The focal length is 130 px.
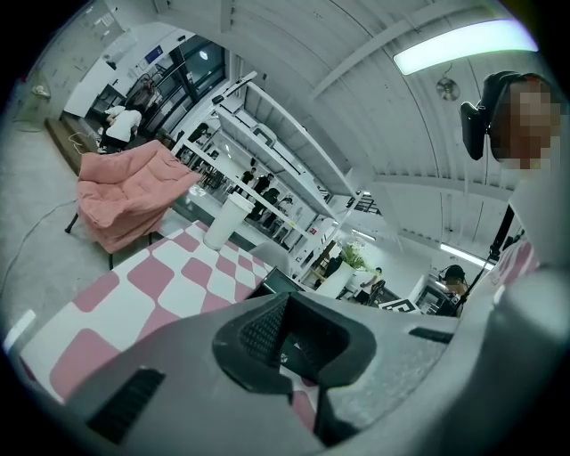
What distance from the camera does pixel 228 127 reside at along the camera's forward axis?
1212 millimetres

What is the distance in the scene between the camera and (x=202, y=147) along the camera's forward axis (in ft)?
4.522

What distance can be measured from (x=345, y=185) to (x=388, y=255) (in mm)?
3625

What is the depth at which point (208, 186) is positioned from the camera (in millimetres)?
4125

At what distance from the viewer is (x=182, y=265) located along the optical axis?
0.814 ft

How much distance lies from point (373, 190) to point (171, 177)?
3229 millimetres

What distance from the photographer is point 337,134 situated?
2.000 m

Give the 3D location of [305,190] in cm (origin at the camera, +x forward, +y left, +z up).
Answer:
(154.2, -22.2, 41.8)

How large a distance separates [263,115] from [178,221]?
5.488 feet

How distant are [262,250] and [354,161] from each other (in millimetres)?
2373

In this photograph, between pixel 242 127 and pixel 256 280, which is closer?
pixel 256 280

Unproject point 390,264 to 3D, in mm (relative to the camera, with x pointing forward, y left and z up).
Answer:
(3540, -3300, -1247)

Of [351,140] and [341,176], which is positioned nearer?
[341,176]

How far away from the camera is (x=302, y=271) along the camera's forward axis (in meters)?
1.709

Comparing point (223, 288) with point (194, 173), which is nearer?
point (223, 288)

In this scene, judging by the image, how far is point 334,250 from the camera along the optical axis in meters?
4.814

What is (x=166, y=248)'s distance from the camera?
248 mm
